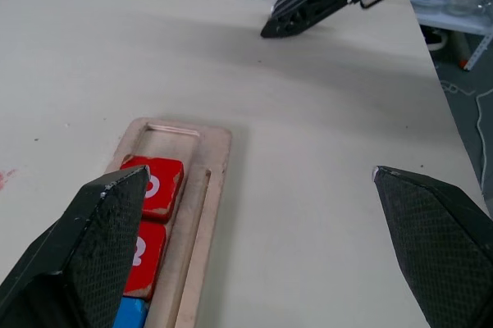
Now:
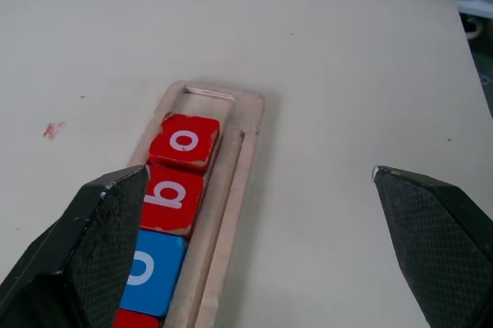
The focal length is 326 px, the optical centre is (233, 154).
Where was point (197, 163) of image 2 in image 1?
[158, 211]
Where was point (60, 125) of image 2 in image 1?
[10, 174]
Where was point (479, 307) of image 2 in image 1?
on the gripper
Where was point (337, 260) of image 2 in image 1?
[312, 311]
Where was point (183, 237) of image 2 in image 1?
[142, 299]
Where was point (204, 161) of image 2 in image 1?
[166, 208]
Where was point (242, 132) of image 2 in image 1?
[208, 171]
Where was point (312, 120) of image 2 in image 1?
[282, 154]
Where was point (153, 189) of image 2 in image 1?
hidden
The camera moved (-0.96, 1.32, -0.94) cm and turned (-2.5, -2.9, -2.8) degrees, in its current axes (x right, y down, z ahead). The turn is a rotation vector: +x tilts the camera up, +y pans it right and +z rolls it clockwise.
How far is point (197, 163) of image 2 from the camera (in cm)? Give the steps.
Same point in image 1: (158, 211)
Lens distortion: small
With the camera's turn undone = (158, 211) rotated by (2.5, 2.9, 2.8) degrees = (173, 193)
Shift in y = 193 - 163 = 30 px
Pixels from centre = 193 - 154 = 39 px
Depth = (focal length * move down - pixels from centre * move ahead) / shift = (326 * 1.32 - 39 * (-0.94)) / 30 = (430.32 - (-36.66)) / 30 = 466.98 / 30 = 15.6 cm
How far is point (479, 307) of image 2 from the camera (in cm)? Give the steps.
Same point in image 1: it moves with the camera, so can't triangulate
Estimated depth: about 6.1 cm
